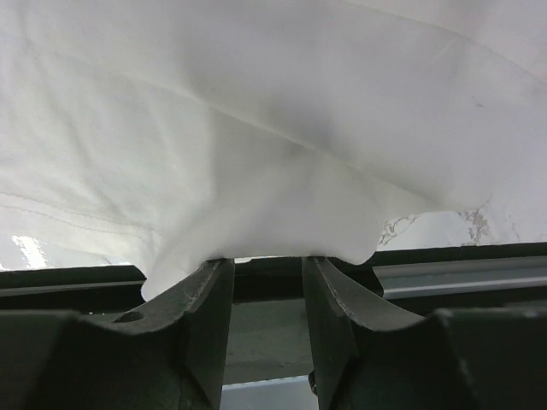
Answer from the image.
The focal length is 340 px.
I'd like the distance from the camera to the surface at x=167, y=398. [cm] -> 6.3 centimeters
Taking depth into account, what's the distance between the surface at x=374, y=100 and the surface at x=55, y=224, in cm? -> 13.7 centimeters
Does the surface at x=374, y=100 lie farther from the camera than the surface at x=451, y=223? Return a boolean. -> False
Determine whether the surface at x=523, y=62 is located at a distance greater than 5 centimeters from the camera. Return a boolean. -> True
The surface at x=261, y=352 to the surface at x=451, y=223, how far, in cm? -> 15.4 centimeters
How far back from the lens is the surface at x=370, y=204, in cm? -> 15.1 centimeters
